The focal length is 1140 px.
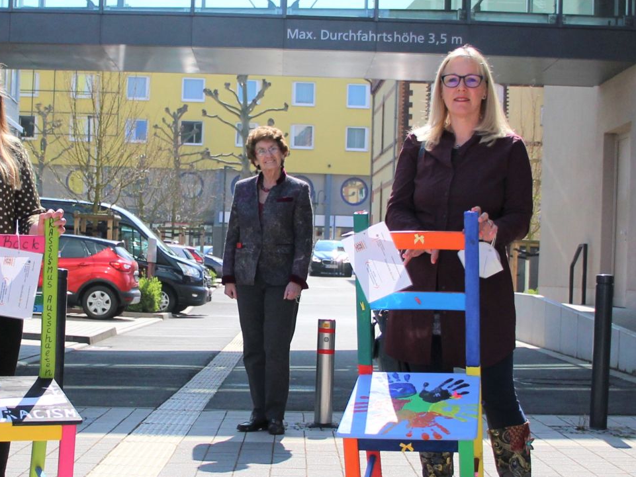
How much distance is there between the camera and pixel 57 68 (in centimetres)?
1702

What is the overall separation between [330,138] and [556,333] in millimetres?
56178

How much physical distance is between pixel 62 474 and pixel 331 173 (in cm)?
6599

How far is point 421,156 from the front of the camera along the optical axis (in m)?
4.62

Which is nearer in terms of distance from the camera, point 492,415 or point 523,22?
point 492,415

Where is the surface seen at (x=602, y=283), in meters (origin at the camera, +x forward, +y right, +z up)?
(7.76, 1.88, -0.30)

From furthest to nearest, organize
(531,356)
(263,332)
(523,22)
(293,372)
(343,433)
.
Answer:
(523,22), (531,356), (293,372), (263,332), (343,433)

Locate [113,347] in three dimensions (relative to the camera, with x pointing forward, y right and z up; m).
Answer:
(14.17, -2.56, -1.37)

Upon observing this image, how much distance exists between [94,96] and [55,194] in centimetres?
1679

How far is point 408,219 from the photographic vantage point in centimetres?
454

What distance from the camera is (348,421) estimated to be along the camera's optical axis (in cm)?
400

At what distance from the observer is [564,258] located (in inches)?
795

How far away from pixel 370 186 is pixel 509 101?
3207cm

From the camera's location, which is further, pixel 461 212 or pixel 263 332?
pixel 263 332

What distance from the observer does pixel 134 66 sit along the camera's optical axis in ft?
55.6

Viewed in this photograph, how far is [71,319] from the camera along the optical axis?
62.1 ft

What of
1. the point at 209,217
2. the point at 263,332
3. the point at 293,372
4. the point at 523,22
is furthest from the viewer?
the point at 209,217

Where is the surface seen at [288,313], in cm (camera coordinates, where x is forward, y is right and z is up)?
(733, -19, -48)

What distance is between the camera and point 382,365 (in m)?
5.08

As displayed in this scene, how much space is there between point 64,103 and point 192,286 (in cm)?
2183

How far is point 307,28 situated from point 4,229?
36.7ft

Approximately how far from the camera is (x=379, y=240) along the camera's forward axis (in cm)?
423

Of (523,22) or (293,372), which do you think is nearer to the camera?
(293,372)
